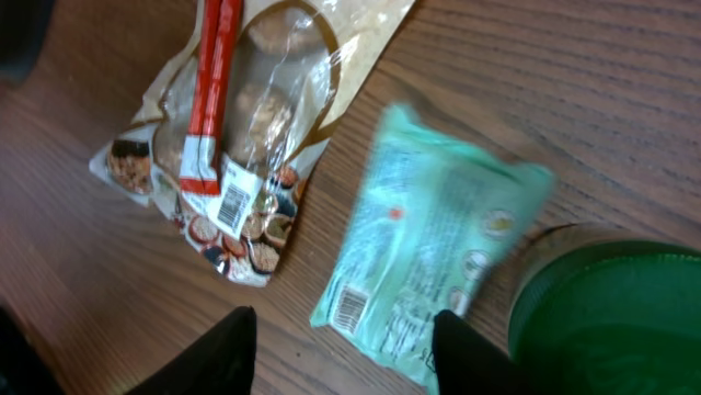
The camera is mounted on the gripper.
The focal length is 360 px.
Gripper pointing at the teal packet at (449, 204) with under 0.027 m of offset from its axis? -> No.
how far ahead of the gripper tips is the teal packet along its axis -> 0.072 m.
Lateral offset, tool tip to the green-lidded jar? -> 0.060 m to the right.
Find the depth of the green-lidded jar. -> 0.081 m.
